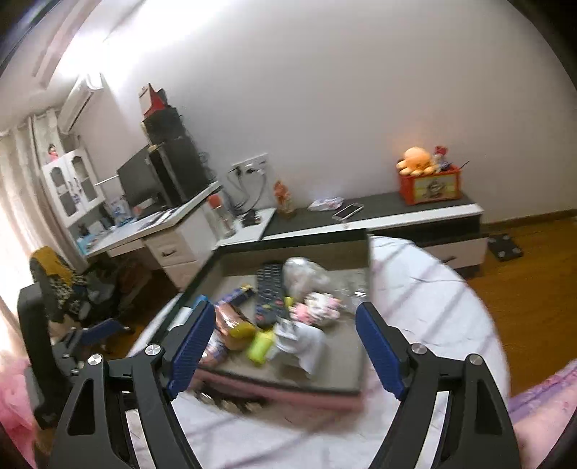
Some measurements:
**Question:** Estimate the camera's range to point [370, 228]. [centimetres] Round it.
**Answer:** Depth: 95 centimetres.

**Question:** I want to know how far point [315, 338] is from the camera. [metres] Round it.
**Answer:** Looks like 0.21 metres.

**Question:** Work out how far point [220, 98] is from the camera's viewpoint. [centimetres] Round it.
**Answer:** I'd say 106 centimetres.

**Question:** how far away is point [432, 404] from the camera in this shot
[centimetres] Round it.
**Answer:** Somewhere near 4 centimetres.

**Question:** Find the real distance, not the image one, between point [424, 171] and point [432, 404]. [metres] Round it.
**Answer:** It's about 1.12 metres.

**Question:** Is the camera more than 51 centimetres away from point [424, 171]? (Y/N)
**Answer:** Y

